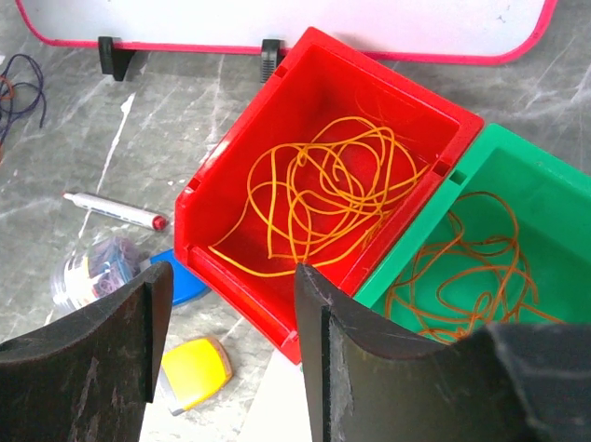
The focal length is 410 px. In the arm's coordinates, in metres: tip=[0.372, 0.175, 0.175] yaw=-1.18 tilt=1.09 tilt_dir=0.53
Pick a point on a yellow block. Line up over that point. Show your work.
Yellow block: pixel (193, 370)
Going straight down, the gripper lands at: (300, 288)
Offset right in the picture ≈ -0.078 m
Offset up in the picture ≈ -0.060 m
Picture right, in the arm's axes = (cos(yaw), sin(yaw)) = (cos(-1.18), sin(-1.18)) = (0.381, -0.925)
Picture up, in the arm's axes = (-sin(yaw), cos(yaw)) = (0.925, 0.381)
Move = offset right × picture right + offset up × picture up = -0.078 × (0.381, -0.925) + (-0.060) × (0.925, 0.381) = (-0.085, 0.049) m
New position = tip + move = (0.372, 0.175) + (-0.085, 0.049) = (0.287, 0.224) m
Distance to move = √((-0.085)² + 0.049²) = 0.098 m
Lined up to begin with (within 0.02 m)? 0.098 ≥ 0.02, so no
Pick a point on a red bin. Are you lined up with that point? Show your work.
Red bin: pixel (368, 69)
Going straight down, the gripper lands at: (300, 288)
Offset right in the picture ≈ 0.056 m
Offset up in the picture ≈ 0.124 m
Picture right, in the arm's axes = (cos(yaw), sin(yaw)) = (cos(-1.18), sin(-1.18)) = (0.381, -0.925)
Picture up, in the arm's axes = (-sin(yaw), cos(yaw)) = (0.925, 0.381)
Move = offset right × picture right + offset up × picture up = 0.056 × (0.381, -0.925) + 0.124 × (0.925, 0.381) = (0.136, -0.005) m
New position = tip + move = (0.372, 0.175) + (0.136, -0.005) = (0.508, 0.170) m
Distance to move = √(0.136² + (-0.005)²) = 0.136 m
Lined up (within 0.02 m)? 0.136 ≥ 0.02, so no
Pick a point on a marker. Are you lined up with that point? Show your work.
Marker: pixel (113, 210)
Going straight down, the gripper lands at: (300, 288)
Offset right in the picture ≈ -0.161 m
Offset up in the picture ≈ 0.069 m
Picture right, in the arm's axes = (cos(yaw), sin(yaw)) = (cos(-1.18), sin(-1.18)) = (0.381, -0.925)
Picture up, in the arm's axes = (-sin(yaw), cos(yaw)) = (0.925, 0.381)
Move = offset right × picture right + offset up × picture up = -0.161 × (0.381, -0.925) + 0.069 × (0.925, 0.381) = (0.002, 0.175) m
New position = tip + move = (0.372, 0.175) + (0.002, 0.175) = (0.374, 0.350) m
Distance to move = √(0.002² + 0.175²) = 0.175 m
Lined up (within 0.02 m)? 0.175 ≥ 0.02, so no
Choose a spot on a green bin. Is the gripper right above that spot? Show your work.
Green bin: pixel (583, 200)
Going straight down, the gripper lands at: (300, 288)
Offset right in the picture ≈ 0.153 m
Offset up in the picture ≈ 0.039 m
Picture right, in the arm's axes = (cos(yaw), sin(yaw)) = (cos(-1.18), sin(-1.18)) = (0.381, -0.925)
Picture up, in the arm's axes = (-sin(yaw), cos(yaw)) = (0.925, 0.381)
Move = offset right × picture right + offset up × picture up = 0.153 × (0.381, -0.925) + 0.039 × (0.925, 0.381) = (0.094, -0.127) m
New position = tip + move = (0.372, 0.175) + (0.094, -0.127) = (0.466, 0.048) m
Distance to move = √(0.094² + (-0.127)²) = 0.158 m
Lined up (within 0.02 m)? 0.158 ≥ 0.02, so no
